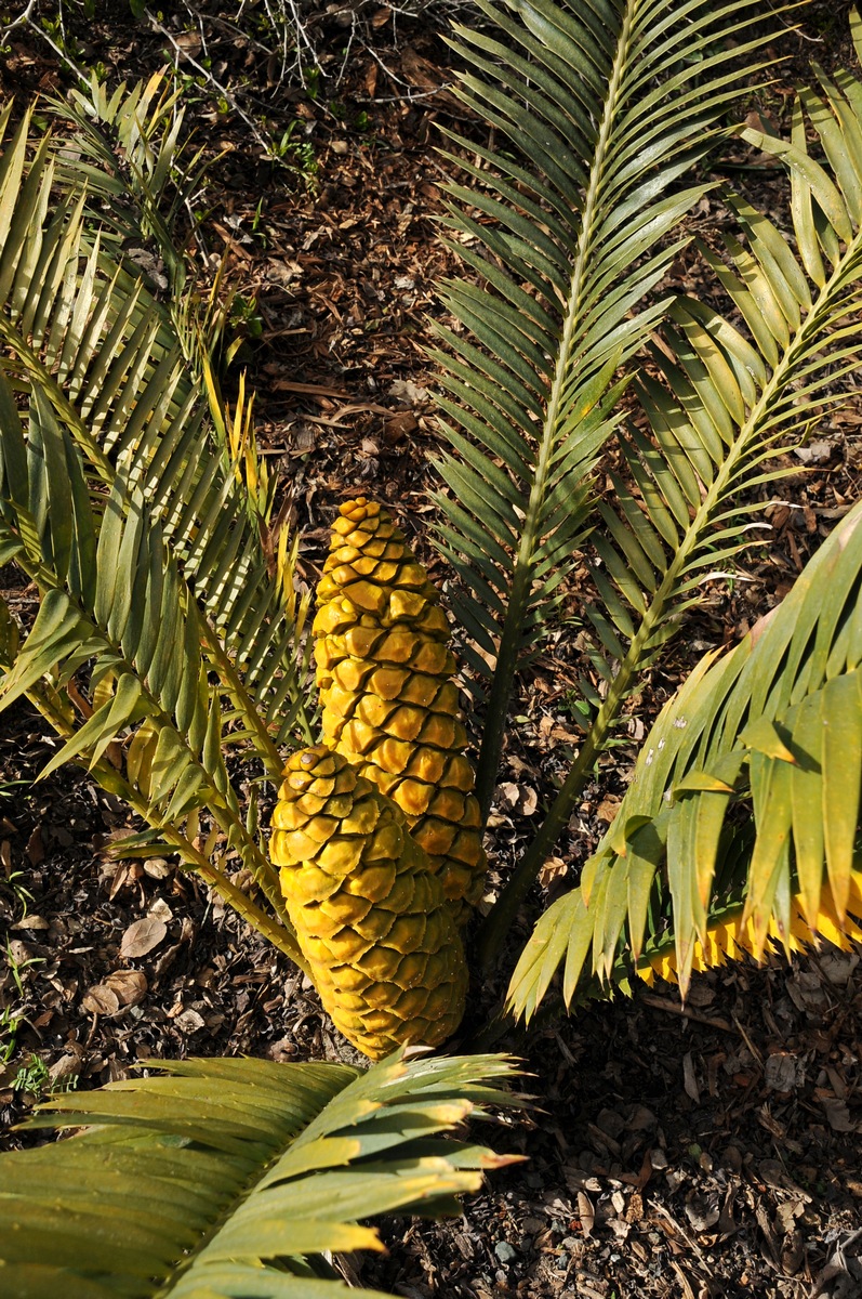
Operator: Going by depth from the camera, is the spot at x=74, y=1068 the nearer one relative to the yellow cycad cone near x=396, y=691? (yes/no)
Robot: No.
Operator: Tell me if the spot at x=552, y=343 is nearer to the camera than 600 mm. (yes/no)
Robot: No.
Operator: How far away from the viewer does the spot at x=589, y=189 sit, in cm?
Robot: The camera is 114.1 cm from the spot at x=589, y=189.
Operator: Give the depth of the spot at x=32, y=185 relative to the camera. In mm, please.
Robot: The camera is 983 mm from the spot at x=32, y=185.
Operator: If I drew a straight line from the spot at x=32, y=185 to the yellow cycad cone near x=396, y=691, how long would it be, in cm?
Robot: The distance is about 45.8 cm.
